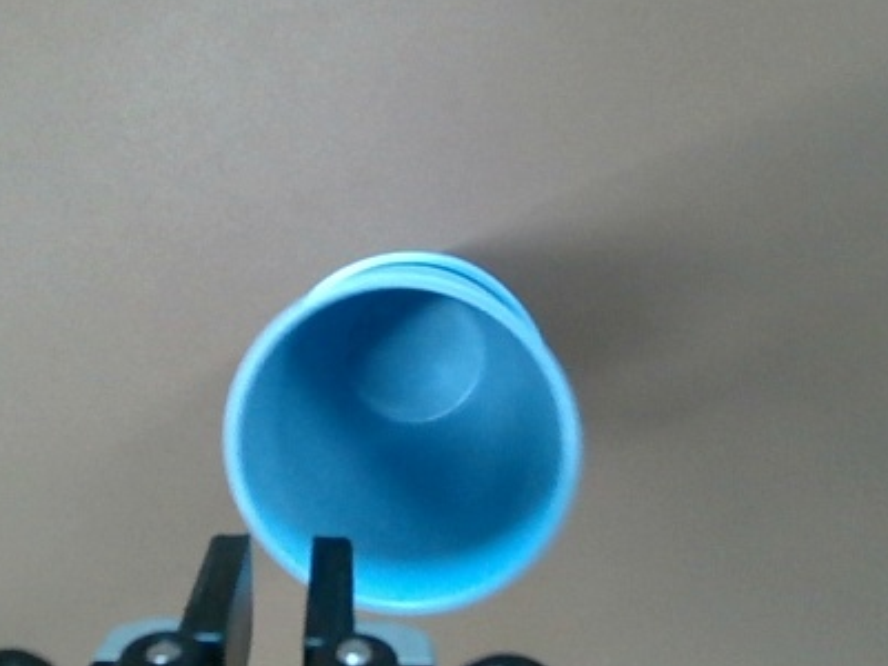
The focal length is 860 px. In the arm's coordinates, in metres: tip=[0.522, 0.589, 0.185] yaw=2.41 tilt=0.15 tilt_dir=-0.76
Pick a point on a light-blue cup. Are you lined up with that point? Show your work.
Light-blue cup: at (402, 409)
Spot straight below the gripper: (377, 381)
Offset right in the image: about 0.010 m
Offset up in the image: about -0.011 m
Image right, in the arm's axes = (cos(yaw), sin(yaw)) = (cos(2.41), sin(2.41)) = (-0.744, 0.668)
Image up, in the arm's axes = (-sin(yaw), cos(yaw)) = (-0.668, -0.744)
Move = offset right * image right + offset up * image up = 0.010 * (-0.744, 0.668) + (-0.011) * (-0.668, -0.744) = (0.000, 0.015) m
New position = tip + move = (0.522, 0.589) + (0.000, 0.015) = (0.522, 0.604) m
Distance to move = sqrt(0.000^2 + 0.015^2) = 0.015 m
Lined up (within 0.02 m)? 0.015 < 0.02, so yes
